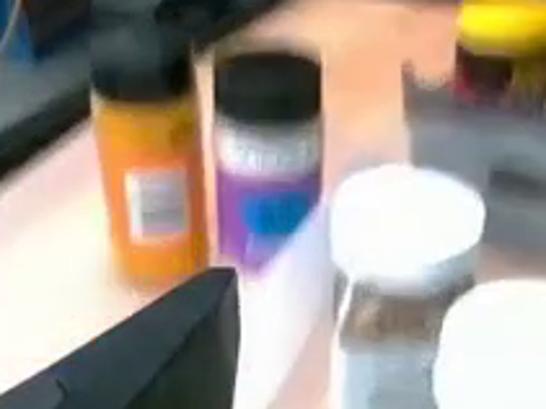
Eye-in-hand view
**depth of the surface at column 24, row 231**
Looks like 444 millimetres.

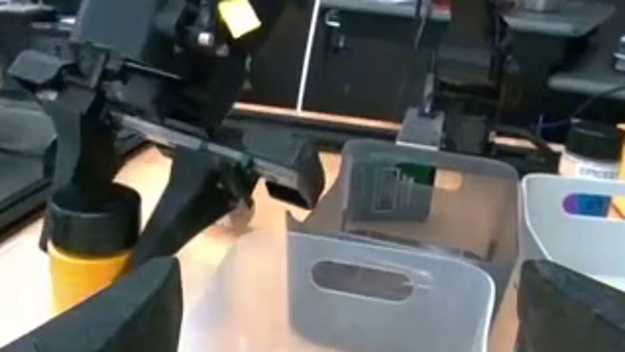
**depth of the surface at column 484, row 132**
Looks like 735 millimetres.

